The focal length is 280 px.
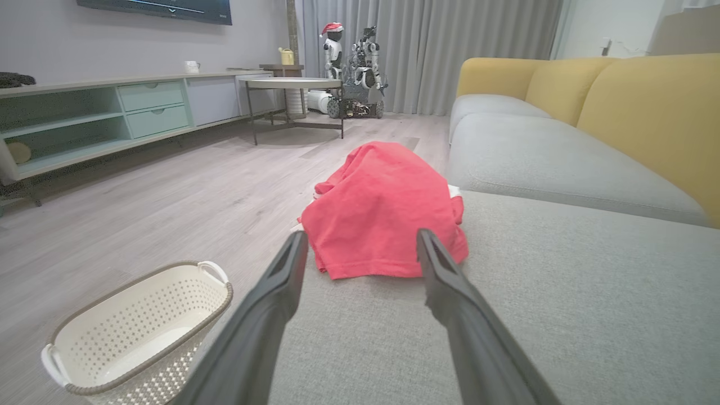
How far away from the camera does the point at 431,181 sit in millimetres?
306

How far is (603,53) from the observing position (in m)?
1.81

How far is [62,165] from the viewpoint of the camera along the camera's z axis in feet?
4.06

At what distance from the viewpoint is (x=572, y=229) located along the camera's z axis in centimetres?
38.4

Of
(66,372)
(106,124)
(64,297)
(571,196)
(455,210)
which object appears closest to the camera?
(455,210)

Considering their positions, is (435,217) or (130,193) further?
(130,193)

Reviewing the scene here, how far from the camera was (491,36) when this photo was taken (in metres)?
3.09

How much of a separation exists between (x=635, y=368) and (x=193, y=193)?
1.58 metres

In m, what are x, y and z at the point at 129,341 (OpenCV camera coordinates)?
(-0.520, 0.286, 0.595)

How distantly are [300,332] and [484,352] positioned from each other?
0.23m

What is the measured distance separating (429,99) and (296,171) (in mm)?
2655

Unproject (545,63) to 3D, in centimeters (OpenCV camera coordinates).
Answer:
(151.4, -124.0, 218.1)

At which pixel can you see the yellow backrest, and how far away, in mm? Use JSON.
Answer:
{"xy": [647, 113], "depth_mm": 883}

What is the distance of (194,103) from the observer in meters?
1.91

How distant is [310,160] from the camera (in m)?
1.83

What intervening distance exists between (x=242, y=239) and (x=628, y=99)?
1.57 meters

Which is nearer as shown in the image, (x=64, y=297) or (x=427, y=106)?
(x=64, y=297)

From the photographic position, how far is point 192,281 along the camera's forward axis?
66.9cm
